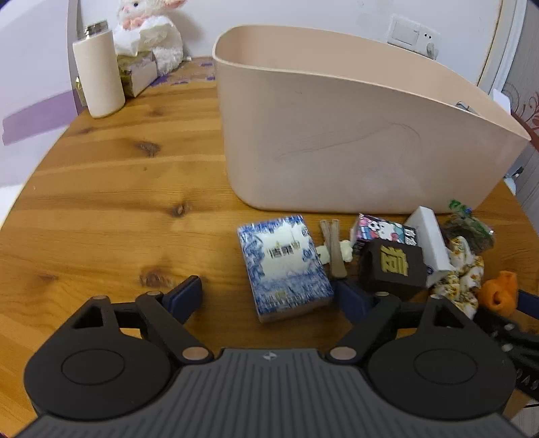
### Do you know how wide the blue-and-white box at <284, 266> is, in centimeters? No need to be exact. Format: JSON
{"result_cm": 5}

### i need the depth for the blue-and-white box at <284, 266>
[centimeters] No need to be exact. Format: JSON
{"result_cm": 16}

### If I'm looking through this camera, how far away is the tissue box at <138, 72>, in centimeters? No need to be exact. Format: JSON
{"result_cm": 34}

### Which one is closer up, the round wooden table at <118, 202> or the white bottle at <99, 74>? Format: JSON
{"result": "round wooden table"}

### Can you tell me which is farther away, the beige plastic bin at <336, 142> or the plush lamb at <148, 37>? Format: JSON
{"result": "plush lamb"}

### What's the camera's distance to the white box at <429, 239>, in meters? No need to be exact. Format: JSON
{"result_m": 0.17}

